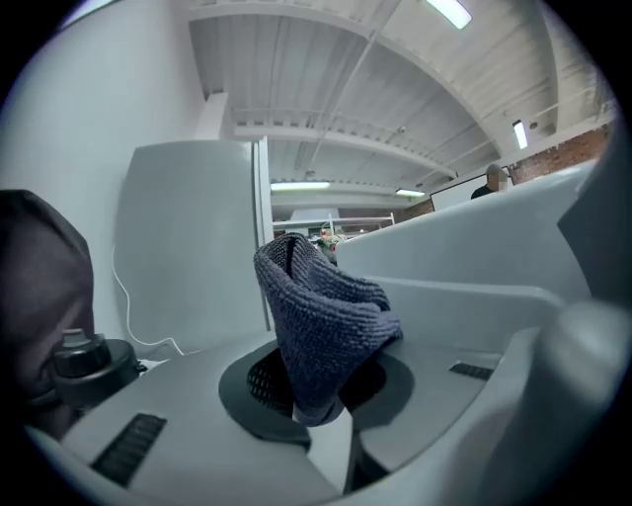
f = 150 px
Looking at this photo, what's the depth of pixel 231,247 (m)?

0.439 m

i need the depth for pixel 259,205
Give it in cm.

48.5 cm

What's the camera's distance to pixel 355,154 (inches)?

102.4 in

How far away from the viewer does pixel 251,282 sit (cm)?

45.6 cm

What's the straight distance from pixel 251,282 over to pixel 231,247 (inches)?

5.0 in

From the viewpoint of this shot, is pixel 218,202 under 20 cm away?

no

